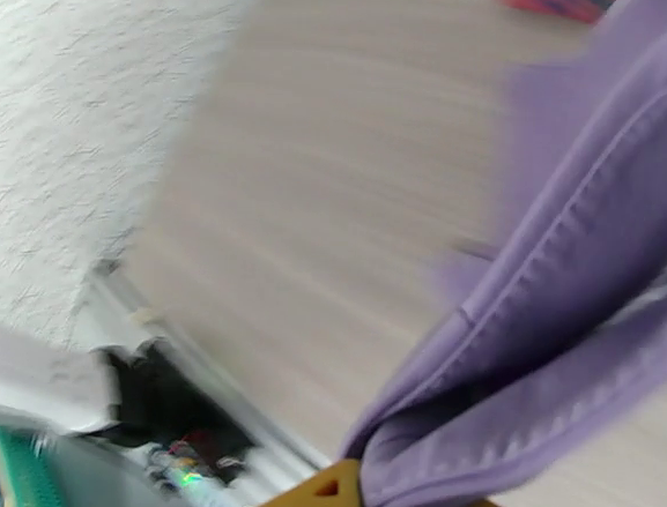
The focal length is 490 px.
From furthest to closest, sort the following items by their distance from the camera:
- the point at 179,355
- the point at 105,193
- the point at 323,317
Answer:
1. the point at 105,193
2. the point at 179,355
3. the point at 323,317

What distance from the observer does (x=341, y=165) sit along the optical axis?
1.540 ft

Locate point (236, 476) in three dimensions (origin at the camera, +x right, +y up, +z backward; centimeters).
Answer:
(-10.1, -22.1, -44.1)

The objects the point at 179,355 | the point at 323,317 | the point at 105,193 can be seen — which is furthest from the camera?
the point at 105,193

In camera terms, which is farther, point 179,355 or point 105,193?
point 105,193

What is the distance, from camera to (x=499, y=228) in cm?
36.7

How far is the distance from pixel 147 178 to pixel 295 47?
0.305 metres

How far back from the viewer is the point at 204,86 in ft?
2.127

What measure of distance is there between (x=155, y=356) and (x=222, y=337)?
89 millimetres

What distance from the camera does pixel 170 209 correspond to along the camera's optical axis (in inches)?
23.96

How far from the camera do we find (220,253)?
53.1 centimetres

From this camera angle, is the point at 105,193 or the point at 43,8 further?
the point at 105,193

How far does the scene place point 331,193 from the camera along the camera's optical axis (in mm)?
467

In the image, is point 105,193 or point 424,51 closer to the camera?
point 424,51

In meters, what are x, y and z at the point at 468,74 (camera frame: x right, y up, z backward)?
(0.123, 0.166, -0.418)

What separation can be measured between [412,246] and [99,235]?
49.8 centimetres

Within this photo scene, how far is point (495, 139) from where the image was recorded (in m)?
0.387

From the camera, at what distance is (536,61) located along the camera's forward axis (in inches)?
15.04

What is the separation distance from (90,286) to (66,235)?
94 mm

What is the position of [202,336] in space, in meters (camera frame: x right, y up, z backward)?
(-0.144, -0.090, -0.515)

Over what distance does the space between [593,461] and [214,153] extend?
0.525 metres

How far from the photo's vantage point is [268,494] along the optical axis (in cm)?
41.9

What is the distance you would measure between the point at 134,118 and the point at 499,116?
50.7cm
